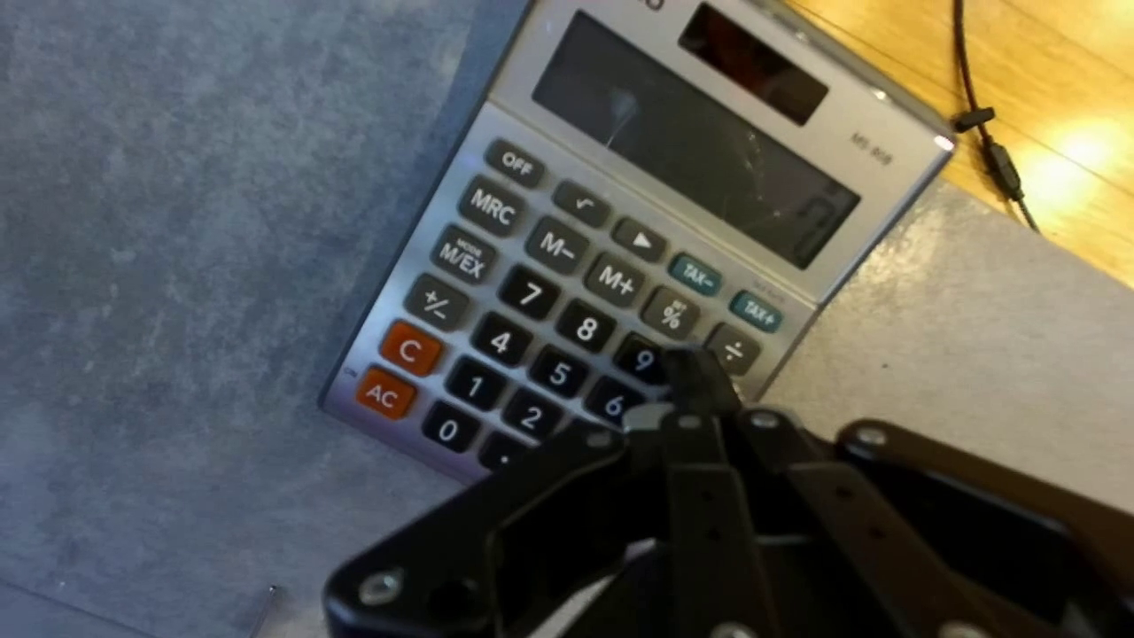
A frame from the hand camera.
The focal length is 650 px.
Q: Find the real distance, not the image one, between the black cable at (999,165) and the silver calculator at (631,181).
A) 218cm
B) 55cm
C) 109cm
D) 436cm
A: C) 109cm
